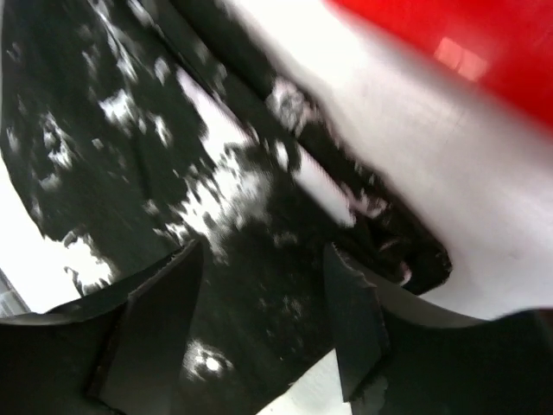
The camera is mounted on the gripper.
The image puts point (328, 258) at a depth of 13.6 centimetres.
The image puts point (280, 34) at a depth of 17.4 centimetres.
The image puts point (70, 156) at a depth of 22.7 centimetres.
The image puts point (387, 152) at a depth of 15.8 centimetres.
